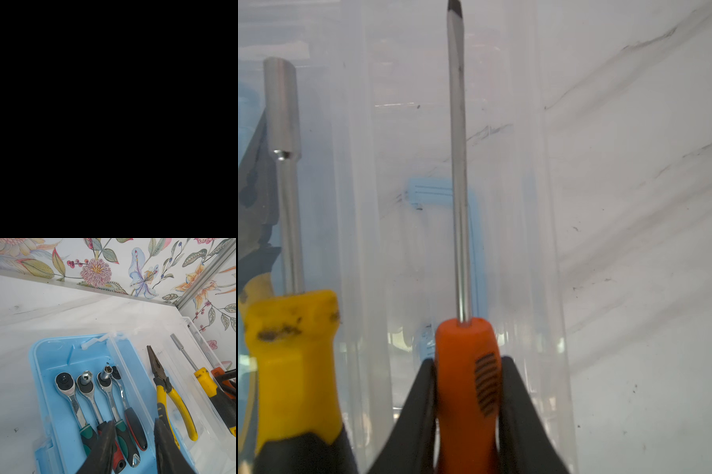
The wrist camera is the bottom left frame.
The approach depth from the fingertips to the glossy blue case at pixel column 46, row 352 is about 11 cm.
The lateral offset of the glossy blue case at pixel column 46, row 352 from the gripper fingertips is 12 cm to the left.
